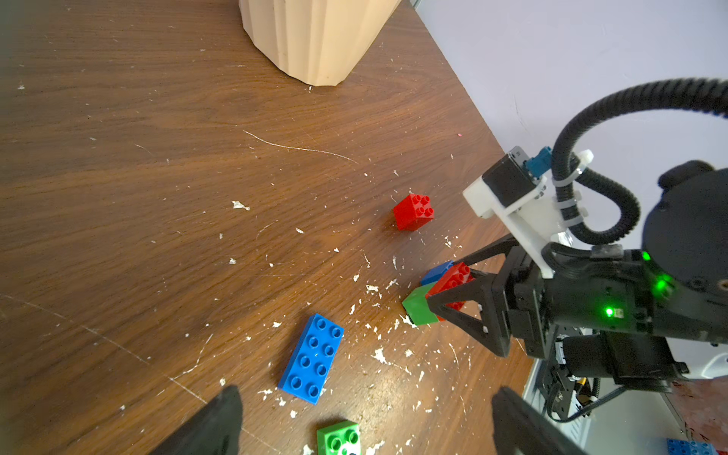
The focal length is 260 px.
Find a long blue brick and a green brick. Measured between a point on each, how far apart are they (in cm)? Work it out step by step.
Long blue brick: pixel (309, 365), depth ≈ 21.4 cm
Green brick: pixel (337, 438), depth ≈ 20.7 cm
Difference across the image ≈ 5.7 cm
Depth difference = 21.4 - 20.7 = 0.7 cm
Distance = sqrt(difference across the image^2 + depth difference^2) = sqrt(5.7^2 + 0.7^2) = 5.7 cm
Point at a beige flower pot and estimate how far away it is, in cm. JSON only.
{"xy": [314, 36], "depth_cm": 28.3}
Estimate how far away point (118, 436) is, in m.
0.160
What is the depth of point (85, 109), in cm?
21.0
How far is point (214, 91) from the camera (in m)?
0.276
